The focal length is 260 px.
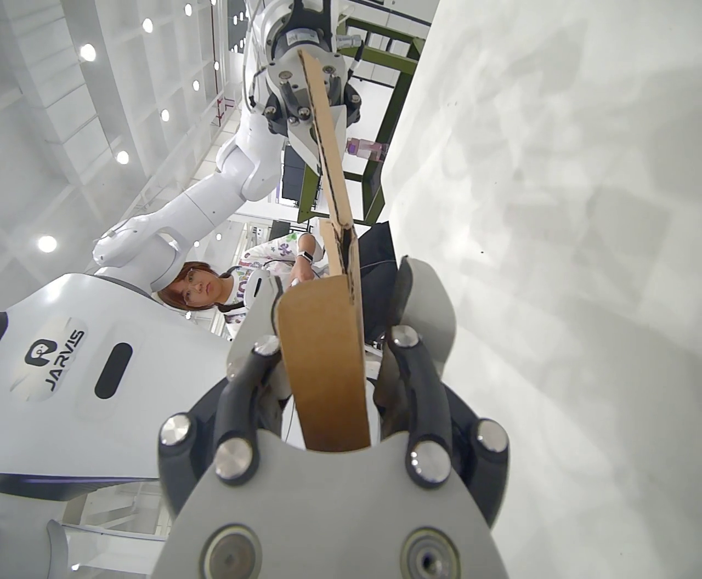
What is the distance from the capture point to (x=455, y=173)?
326 mm

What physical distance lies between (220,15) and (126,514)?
8703 millimetres

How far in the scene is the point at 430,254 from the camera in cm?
37.2

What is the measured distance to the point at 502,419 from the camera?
0.709 ft

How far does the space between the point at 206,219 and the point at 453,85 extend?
0.455 m

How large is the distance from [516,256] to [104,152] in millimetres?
5638

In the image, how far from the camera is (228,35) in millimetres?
4943

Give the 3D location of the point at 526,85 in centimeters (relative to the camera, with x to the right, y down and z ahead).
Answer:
(16.3, -16.8, 21.9)

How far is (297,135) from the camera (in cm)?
21.3

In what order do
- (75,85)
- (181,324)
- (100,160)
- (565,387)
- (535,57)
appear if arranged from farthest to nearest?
(100,160) > (75,85) > (181,324) > (535,57) > (565,387)

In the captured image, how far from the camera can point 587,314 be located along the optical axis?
157mm

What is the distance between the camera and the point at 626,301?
0.446ft

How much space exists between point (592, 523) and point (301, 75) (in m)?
0.386

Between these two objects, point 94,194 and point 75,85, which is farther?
point 94,194

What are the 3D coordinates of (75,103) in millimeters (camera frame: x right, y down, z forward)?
(-3778, -2371, 3255)

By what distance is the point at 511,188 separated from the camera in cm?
23.3

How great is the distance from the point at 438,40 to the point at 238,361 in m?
0.530

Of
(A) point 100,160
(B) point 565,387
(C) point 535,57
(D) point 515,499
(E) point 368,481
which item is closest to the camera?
(E) point 368,481

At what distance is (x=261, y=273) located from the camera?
97.0 centimetres

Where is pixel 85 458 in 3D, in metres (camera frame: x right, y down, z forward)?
(-0.294, 0.210, 0.259)

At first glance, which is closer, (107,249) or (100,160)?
(107,249)

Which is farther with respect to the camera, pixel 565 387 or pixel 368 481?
pixel 565 387

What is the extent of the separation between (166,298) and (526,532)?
3.336 ft
